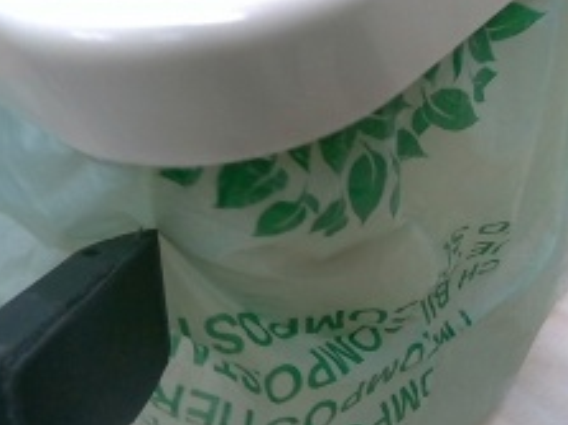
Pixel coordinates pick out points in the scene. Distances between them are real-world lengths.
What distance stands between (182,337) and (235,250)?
20 mm

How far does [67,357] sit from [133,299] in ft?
0.05

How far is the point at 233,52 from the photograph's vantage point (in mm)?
59

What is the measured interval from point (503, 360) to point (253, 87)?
13.8cm

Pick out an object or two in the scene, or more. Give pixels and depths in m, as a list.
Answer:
- green compostable bag (347, 327): 0.101 m

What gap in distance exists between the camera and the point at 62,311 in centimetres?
6.6

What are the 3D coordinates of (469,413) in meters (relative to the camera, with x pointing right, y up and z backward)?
(0.055, -0.060, -0.159)

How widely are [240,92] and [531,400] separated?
0.15 meters

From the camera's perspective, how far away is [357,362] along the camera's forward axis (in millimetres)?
107

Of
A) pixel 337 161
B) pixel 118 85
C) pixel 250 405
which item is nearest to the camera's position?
pixel 118 85

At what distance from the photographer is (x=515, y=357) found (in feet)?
0.55

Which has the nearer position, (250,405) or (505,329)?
(250,405)

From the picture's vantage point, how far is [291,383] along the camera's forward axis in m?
0.10

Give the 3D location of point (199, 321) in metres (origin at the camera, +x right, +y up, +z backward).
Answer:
(-0.014, -0.019, -0.098)

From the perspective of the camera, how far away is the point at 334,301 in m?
0.11

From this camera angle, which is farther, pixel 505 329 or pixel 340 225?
pixel 505 329

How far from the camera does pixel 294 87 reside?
6.3 centimetres

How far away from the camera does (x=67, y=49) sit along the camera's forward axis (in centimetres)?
6.2
